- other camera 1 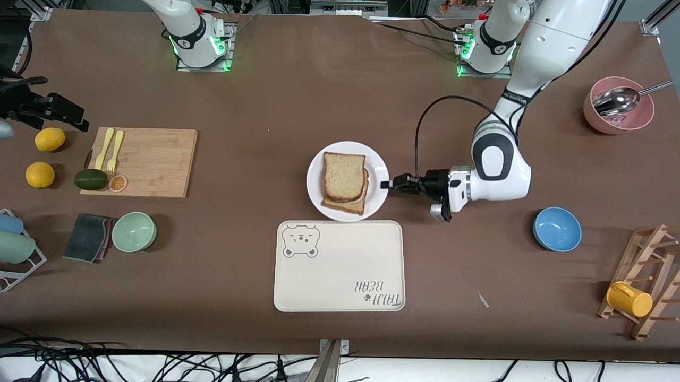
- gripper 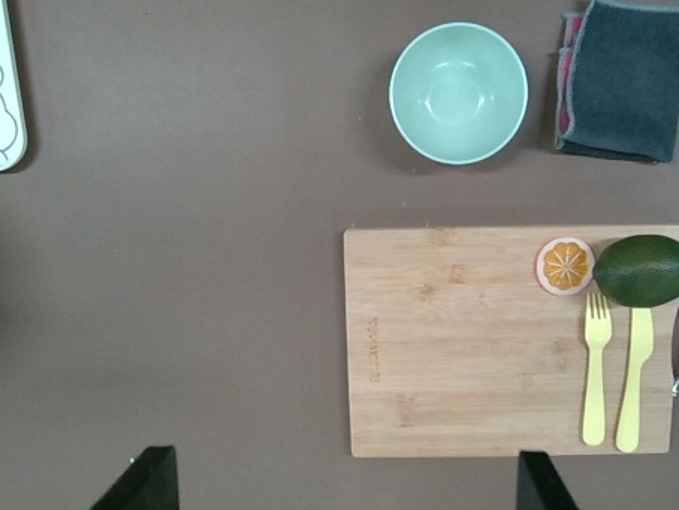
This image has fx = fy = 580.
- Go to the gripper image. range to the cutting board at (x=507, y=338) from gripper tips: 43 cm
